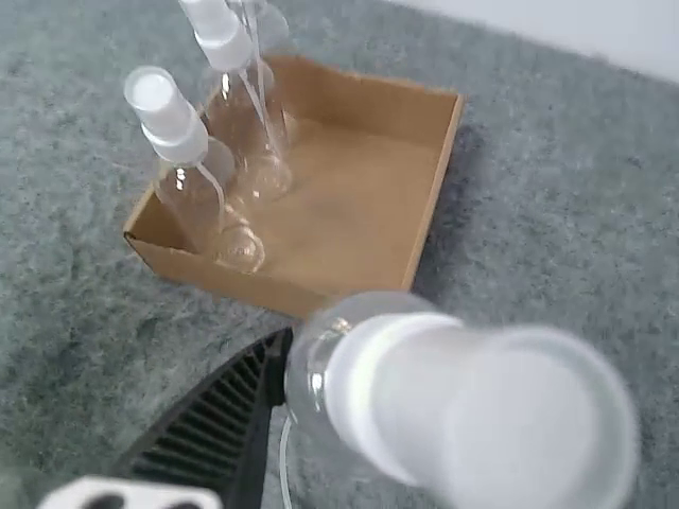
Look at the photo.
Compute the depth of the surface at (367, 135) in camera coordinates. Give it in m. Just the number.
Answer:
0.345
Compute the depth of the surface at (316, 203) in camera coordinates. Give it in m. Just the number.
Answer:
0.325
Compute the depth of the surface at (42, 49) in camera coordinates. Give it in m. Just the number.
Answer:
0.414
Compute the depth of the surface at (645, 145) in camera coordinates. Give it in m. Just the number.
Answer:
0.347
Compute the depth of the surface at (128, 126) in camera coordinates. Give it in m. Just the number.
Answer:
0.365
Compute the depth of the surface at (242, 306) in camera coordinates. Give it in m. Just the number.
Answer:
0.289
